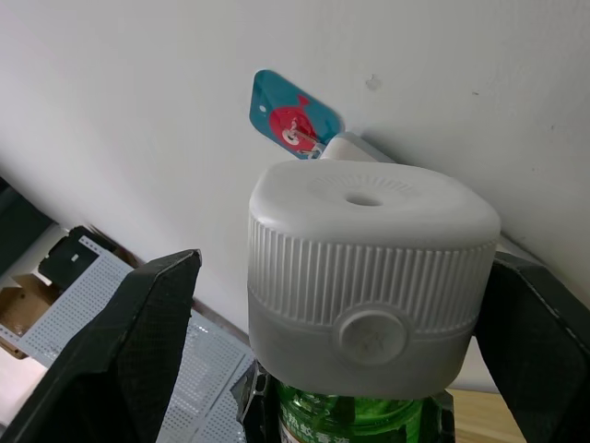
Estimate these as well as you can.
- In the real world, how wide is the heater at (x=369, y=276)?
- Just about 5.0cm.
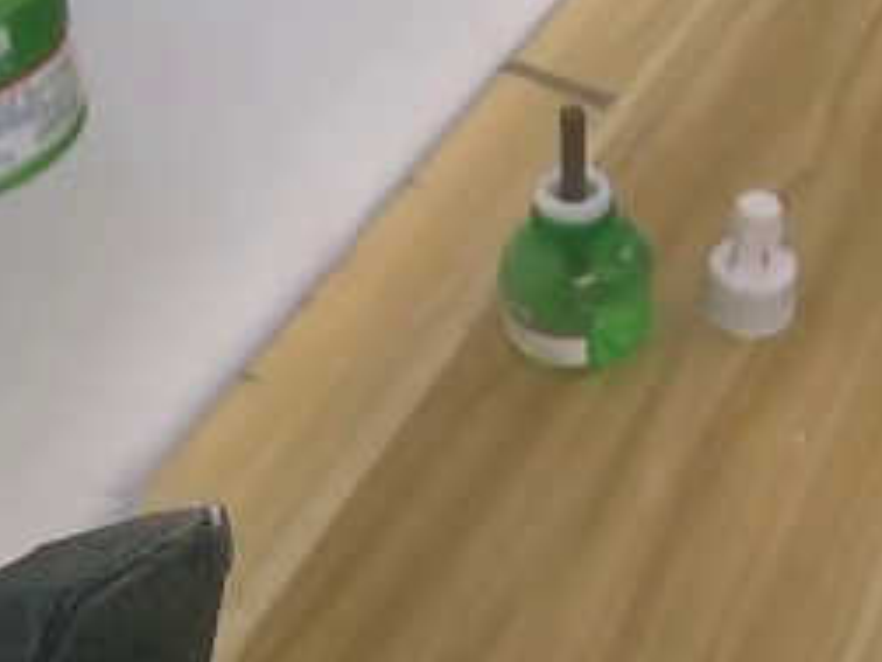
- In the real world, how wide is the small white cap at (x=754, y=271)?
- Just about 2.5cm.
